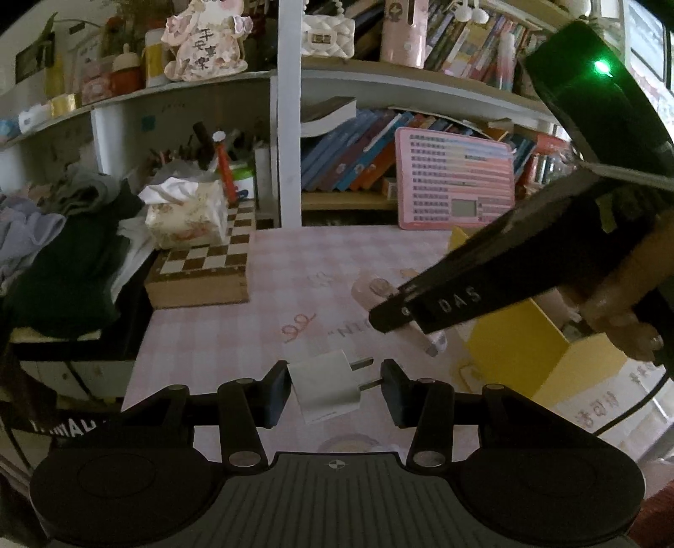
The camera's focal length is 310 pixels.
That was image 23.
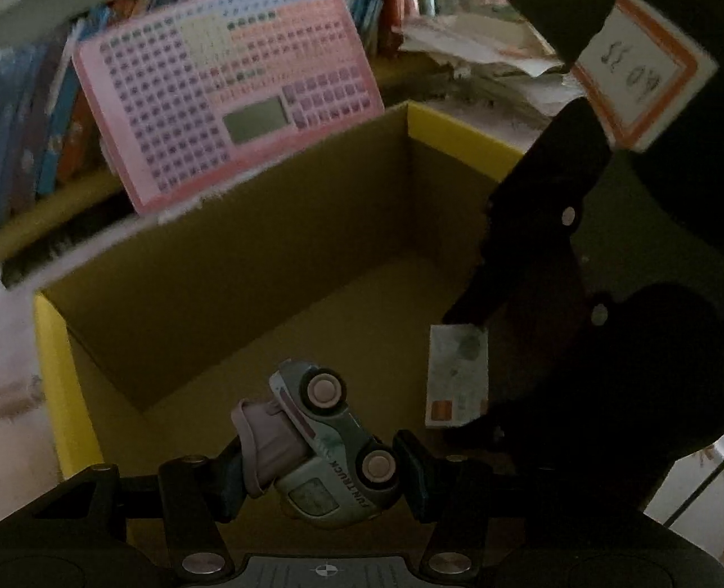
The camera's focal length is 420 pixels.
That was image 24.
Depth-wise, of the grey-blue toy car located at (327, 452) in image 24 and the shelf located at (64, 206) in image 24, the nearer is the grey-blue toy car.
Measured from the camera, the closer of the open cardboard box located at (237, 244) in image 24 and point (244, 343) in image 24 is the open cardboard box located at (237, 244) in image 24.
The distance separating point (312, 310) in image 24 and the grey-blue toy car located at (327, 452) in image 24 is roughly 174 mm.
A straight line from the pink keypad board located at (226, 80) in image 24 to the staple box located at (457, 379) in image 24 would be 388 mm long.
